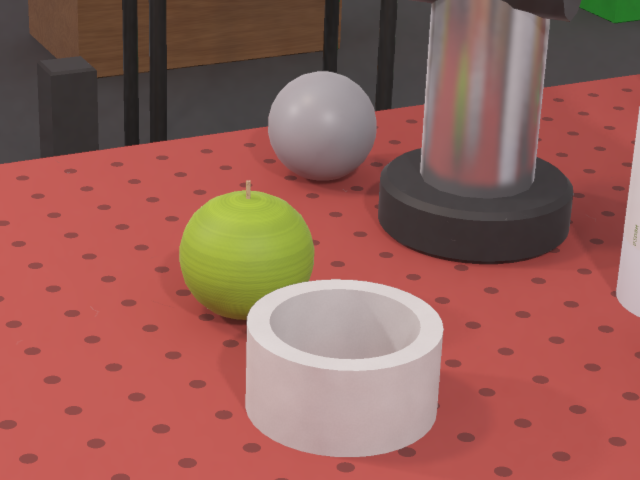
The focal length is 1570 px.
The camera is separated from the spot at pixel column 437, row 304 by 91.5 cm.
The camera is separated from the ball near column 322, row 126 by 103.6 cm.
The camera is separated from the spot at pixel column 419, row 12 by 398.2 cm.
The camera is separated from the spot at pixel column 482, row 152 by 96.1 cm.
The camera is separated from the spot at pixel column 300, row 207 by 103.8 cm.
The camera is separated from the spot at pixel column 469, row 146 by 96.0 cm.
